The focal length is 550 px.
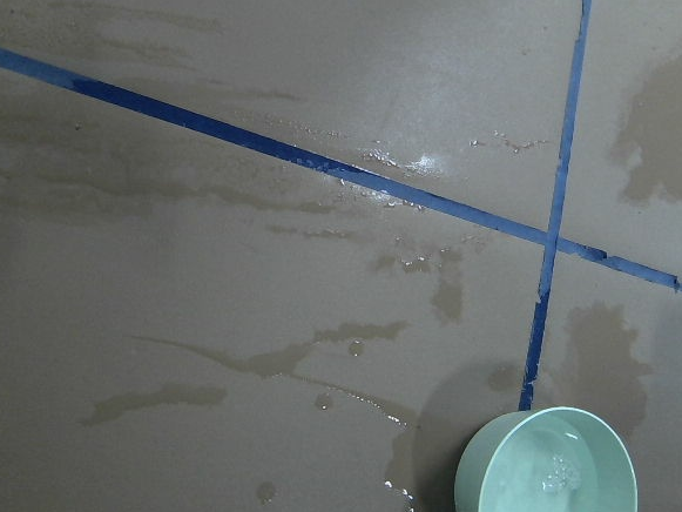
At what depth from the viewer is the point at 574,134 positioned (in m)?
0.413

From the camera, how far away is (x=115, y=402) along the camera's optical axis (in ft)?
0.941

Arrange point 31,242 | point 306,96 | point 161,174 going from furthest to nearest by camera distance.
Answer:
1. point 306,96
2. point 161,174
3. point 31,242

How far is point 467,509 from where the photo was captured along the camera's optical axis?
329mm

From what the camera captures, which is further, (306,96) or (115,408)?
(306,96)

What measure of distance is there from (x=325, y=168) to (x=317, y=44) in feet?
0.260

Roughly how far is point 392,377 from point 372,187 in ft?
0.399

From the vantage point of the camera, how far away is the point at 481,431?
0.355 meters

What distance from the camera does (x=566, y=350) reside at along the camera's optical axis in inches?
15.51

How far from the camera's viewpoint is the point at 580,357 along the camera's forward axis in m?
0.398

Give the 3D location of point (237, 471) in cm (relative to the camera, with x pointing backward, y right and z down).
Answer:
(-30.6, -5.9, 12.2)

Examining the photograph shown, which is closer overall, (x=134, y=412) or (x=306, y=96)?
(x=134, y=412)

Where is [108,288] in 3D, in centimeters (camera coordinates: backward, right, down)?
(-29.0, -12.5, 1.7)

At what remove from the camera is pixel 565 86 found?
0.413 metres

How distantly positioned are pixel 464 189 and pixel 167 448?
24.7cm

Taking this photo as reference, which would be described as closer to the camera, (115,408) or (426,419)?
(115,408)

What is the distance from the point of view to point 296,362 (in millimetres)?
323

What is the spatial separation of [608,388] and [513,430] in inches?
4.82

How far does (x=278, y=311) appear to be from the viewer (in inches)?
12.68

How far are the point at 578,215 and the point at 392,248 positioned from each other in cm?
15.4

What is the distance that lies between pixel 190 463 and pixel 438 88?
28.2 cm

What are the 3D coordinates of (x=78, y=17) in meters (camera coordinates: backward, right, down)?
(-0.296, -0.143, -0.130)

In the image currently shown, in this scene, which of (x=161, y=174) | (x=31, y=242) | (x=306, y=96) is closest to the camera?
(x=31, y=242)
